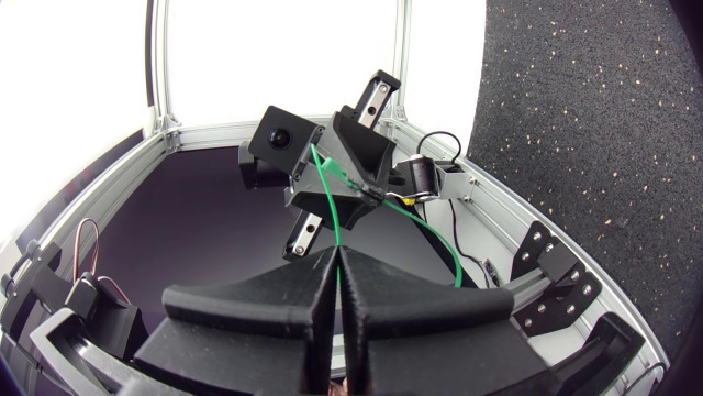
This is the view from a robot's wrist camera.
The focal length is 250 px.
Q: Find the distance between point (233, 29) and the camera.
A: 57.7 centimetres.
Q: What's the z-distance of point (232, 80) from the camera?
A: 65.2 centimetres.
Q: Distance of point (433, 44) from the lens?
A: 55.0 centimetres.
